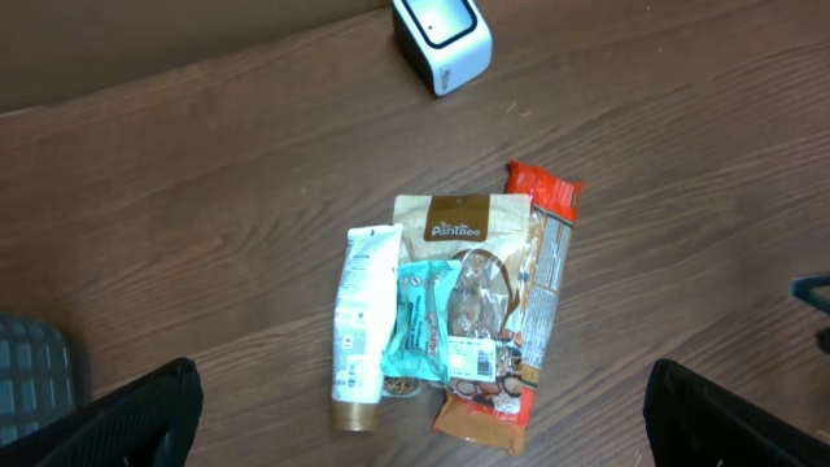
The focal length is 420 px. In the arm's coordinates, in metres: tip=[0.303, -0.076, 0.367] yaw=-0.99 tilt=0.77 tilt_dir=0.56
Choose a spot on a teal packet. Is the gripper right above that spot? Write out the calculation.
Teal packet: at (416, 354)
Spot straight below the gripper: (408, 372)
Offset right in the picture ~ 0.008 m
Offset up in the picture ~ 0.018 m
Picture right, in the arm's axes = (cos(yaw), sin(yaw)) = (cos(-0.99), sin(-0.99)) = (0.549, -0.836)
Picture up, in the arm's axes = (-sin(yaw), cos(yaw)) = (0.836, 0.549)
Move = offset right * picture right + offset up * picture up = 0.008 * (0.549, -0.836) + 0.018 * (0.836, 0.549) = (0.019, 0.003) m
Target = tip + move = (0.303, -0.076) + (0.019, 0.003) = (0.322, -0.073) m
Length of the move = sqrt(0.019**2 + 0.003**2) = 0.019 m
Lined up (within 0.02 m)? 0.019 < 0.02, so yes
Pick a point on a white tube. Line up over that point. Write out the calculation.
White tube: at (367, 292)
Spot straight below the gripper: (408, 372)
Offset right in the picture ~ -0.045 m
Offset up in the picture ~ 0.081 m
Picture right, in the arm's axes = (cos(yaw), sin(yaw)) = (cos(-0.99), sin(-0.99)) = (0.549, -0.836)
Picture up, in the arm's axes = (-sin(yaw), cos(yaw)) = (0.836, 0.549)
Move = offset right * picture right + offset up * picture up = -0.045 * (0.549, -0.836) + 0.081 * (0.836, 0.549) = (0.043, 0.082) m
Target = tip + move = (0.303, -0.076) + (0.043, 0.082) = (0.346, 0.006) m
Length of the move = sqrt(0.043**2 + 0.082**2) = 0.093 m
Already lined up (within 0.02 m)? 0.093 >= 0.02, so no
